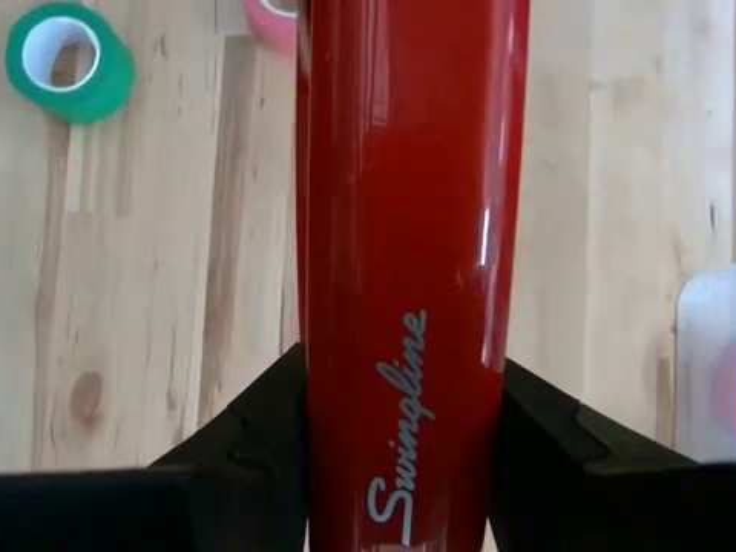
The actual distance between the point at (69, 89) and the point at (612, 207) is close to 32.2 cm.
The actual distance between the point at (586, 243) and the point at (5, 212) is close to 35.1 cm.
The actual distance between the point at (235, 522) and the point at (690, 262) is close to 33.3 cm.
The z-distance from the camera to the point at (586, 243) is 30.3 cm.
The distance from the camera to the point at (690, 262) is 30.6 cm.
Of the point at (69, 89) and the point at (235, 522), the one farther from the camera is the point at (69, 89).
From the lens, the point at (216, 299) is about 29.0 cm away.
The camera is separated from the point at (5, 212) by 28.6 cm.
